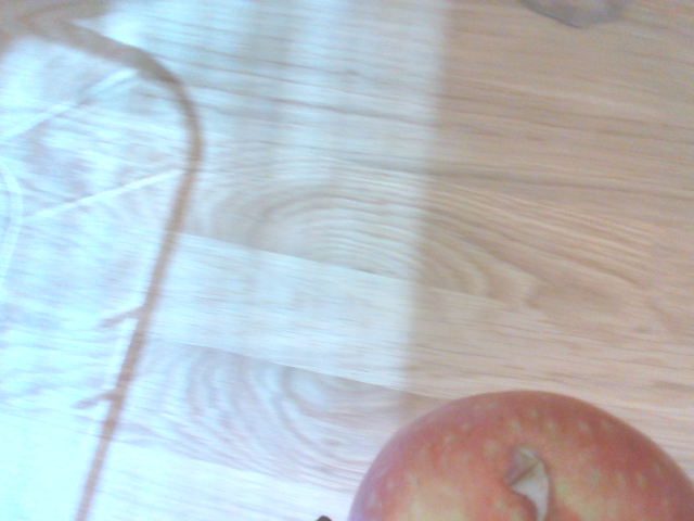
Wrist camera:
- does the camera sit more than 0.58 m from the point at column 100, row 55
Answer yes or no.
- no
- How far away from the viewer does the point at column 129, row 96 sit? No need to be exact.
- Its depth is about 0.34 m.
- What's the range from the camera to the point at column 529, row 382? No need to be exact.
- That's 0.32 m.
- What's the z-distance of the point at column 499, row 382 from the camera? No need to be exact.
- Depth: 0.32 m.
